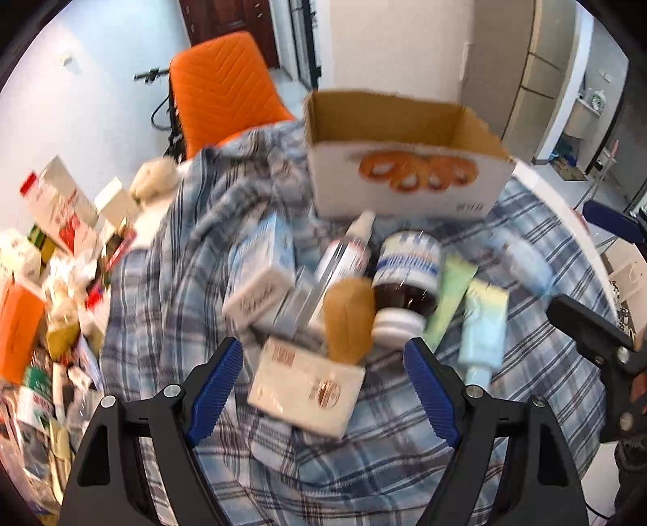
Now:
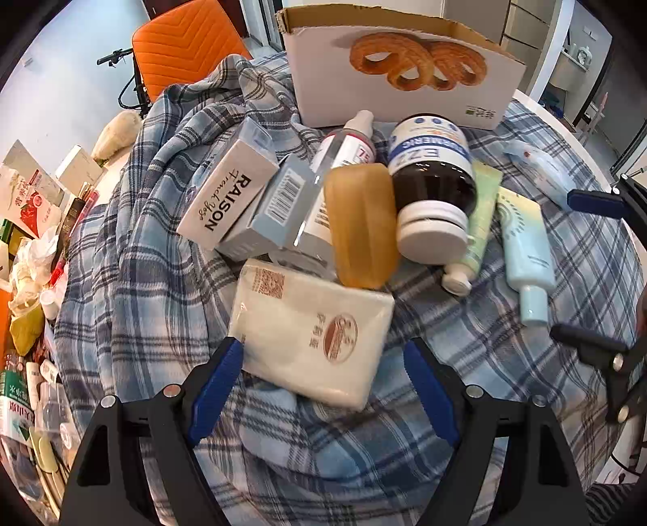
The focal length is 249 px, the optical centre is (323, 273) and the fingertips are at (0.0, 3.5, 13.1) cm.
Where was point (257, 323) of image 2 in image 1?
[273, 381]
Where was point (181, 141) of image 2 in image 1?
[218, 218]
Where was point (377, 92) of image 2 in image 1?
[381, 194]
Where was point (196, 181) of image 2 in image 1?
[232, 260]
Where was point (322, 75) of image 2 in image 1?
[336, 182]
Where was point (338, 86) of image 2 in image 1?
[349, 189]
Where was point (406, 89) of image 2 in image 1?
[404, 192]
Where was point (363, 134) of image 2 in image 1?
[362, 240]
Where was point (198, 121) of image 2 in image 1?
[232, 198]
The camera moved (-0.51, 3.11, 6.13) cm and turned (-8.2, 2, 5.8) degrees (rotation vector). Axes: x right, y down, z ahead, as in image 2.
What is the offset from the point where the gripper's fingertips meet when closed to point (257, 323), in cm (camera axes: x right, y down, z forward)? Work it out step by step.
In image 1: (273, 381)
Lens distortion: too large to triangulate
Depth by eye ≈ 10.7 cm
Right of the camera = (x − centre x) × depth / focal length = (257 − 323) × 10.7 / 249 = -2.8 cm
Down from the camera = (y − centre y) × depth / focal length = (323 − 273) × 10.7 / 249 = 2.1 cm
Offset = (right, down, depth) − fingertips = (-2.8, 2.1, 10.7) − (0.0, 3.5, 13.1) = (-2.8, -1.4, -2.4) cm
Would closing now pinch that exact spot? maybe
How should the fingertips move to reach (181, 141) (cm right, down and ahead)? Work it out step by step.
In image 1: (218, 218)
Lens distortion: too large to triangulate
Depth by eye ≈ 16.5 cm
Right of the camera ≈ -12.1 cm
Down from the camera ≈ -11.2 cm
Offset = (right, down, depth) − fingertips = (-12.1, -11.2, 16.5) − (0.0, 3.5, 13.1) = (-12.1, -14.7, 3.4) cm
Would closing now pinch that exact spot? no
